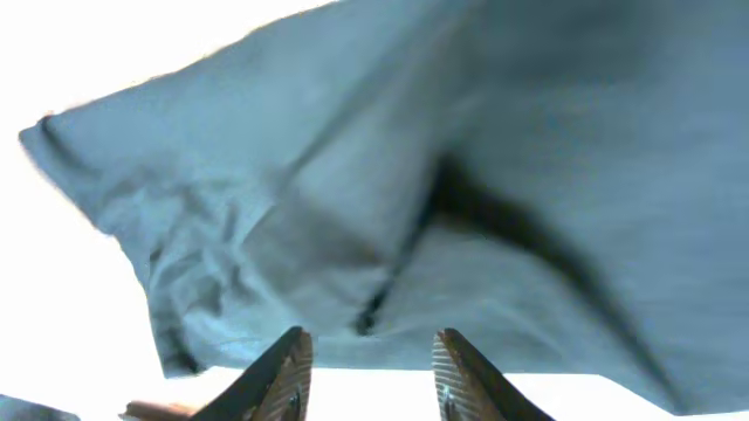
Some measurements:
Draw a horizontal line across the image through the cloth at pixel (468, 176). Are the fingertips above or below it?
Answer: below
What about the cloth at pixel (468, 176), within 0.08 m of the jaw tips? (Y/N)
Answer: N
